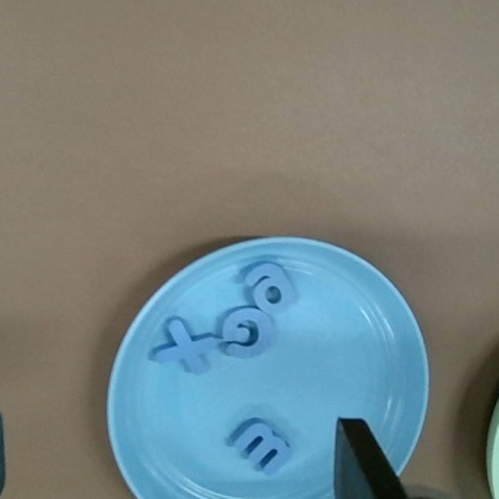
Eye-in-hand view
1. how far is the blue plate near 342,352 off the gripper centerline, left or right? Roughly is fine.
4 in right, more or less.
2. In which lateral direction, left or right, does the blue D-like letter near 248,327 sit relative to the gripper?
Hmm, right.
